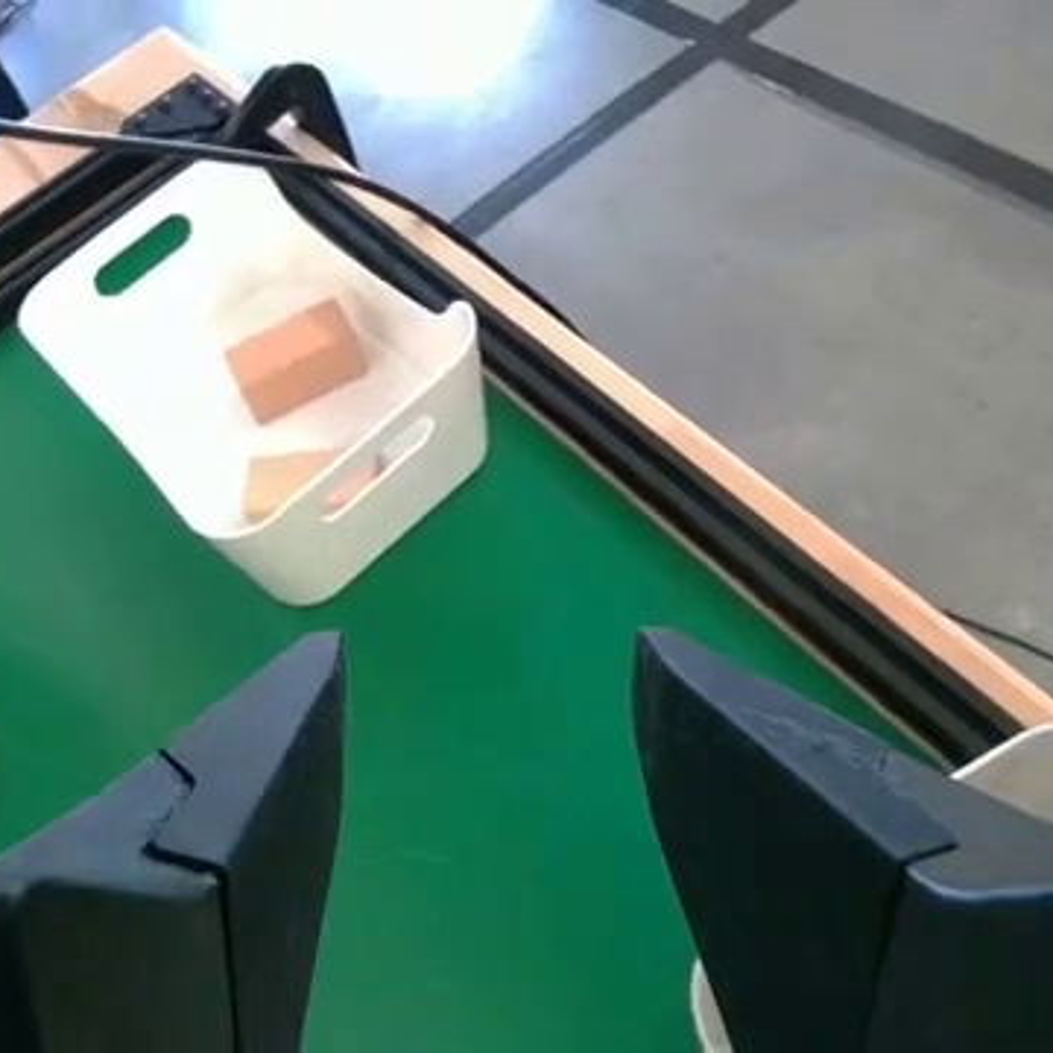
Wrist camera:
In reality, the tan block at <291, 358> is 0.040 meters wide.
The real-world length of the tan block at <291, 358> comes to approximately 0.058 meters.
